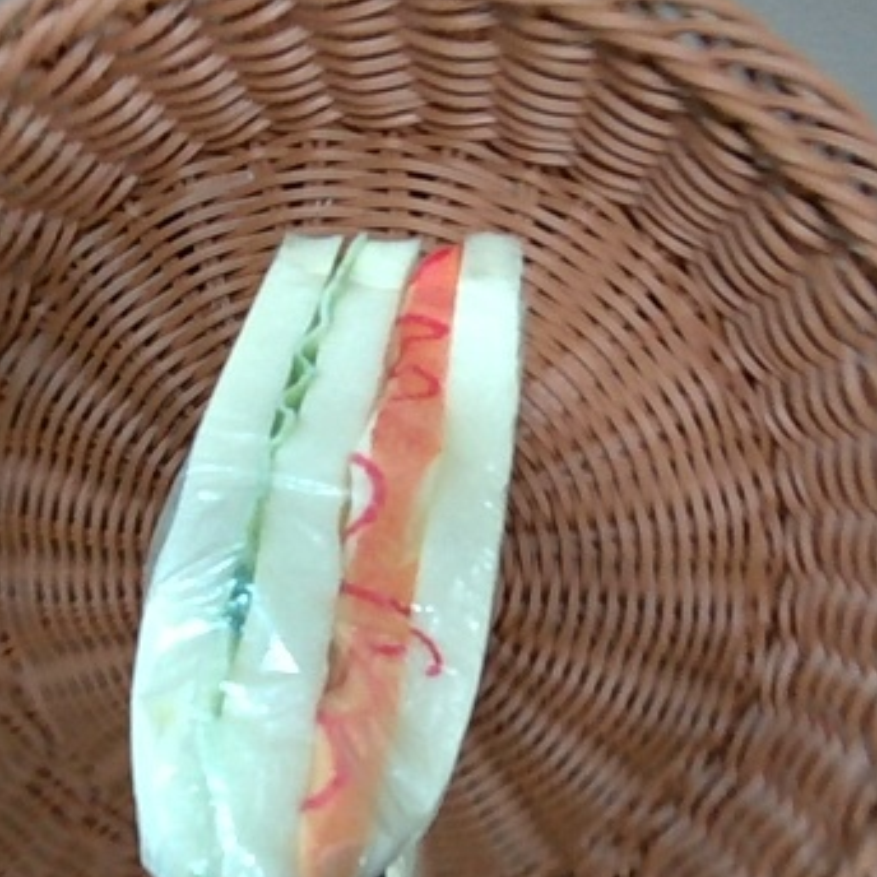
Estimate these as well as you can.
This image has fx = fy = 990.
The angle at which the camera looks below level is 81 deg.
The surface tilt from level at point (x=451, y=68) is 64 deg.
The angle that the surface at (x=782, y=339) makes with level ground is 65 deg.
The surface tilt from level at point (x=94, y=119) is 61 deg.
